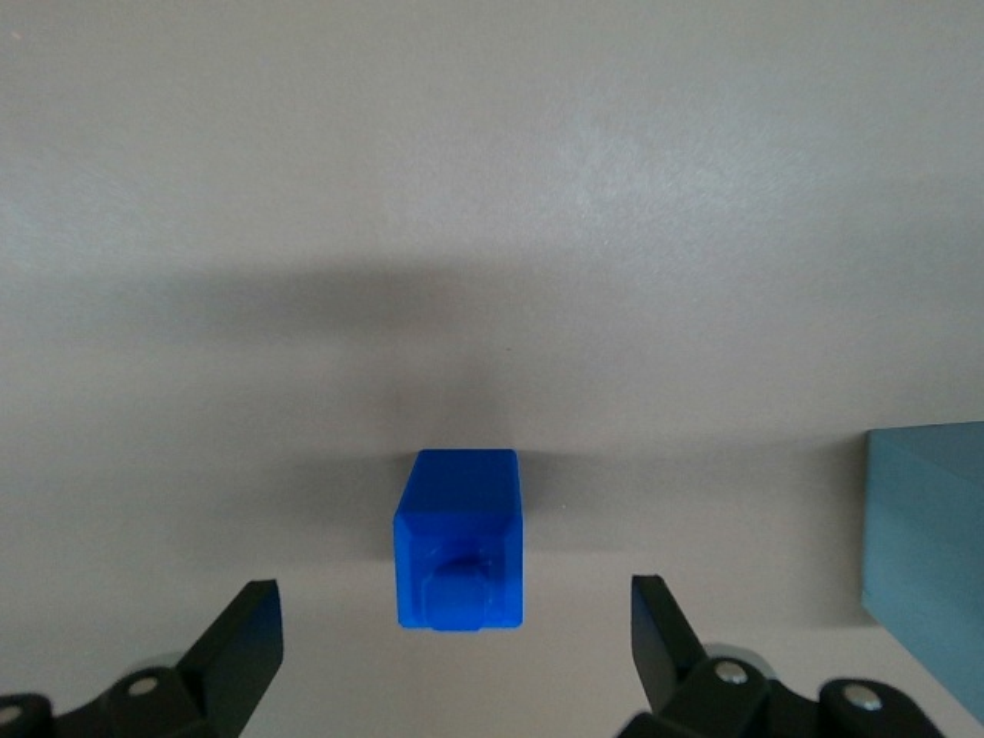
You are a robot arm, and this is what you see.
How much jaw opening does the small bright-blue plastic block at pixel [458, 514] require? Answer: roughly 4.5 cm
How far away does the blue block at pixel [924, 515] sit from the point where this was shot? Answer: roughly 23.2 cm
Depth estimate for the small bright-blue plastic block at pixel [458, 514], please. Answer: roughly 20.8 cm
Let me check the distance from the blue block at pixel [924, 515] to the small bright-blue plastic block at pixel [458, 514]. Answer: roughly 18.5 cm
